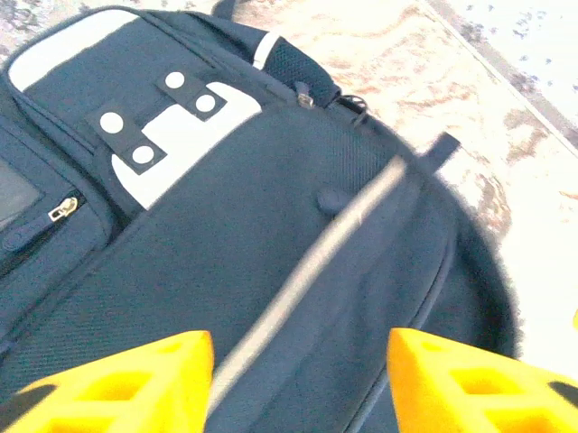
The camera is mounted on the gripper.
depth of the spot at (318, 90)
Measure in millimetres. 328
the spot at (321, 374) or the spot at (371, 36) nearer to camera spot at (321, 374)
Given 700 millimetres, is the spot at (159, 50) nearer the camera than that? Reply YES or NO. YES
